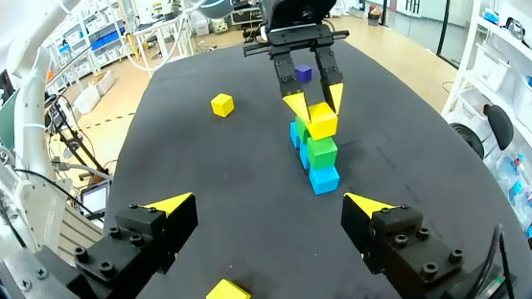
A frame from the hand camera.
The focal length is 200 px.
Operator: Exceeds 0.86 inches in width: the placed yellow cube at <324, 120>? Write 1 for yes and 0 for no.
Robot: 1
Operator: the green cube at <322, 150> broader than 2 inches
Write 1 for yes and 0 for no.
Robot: 0
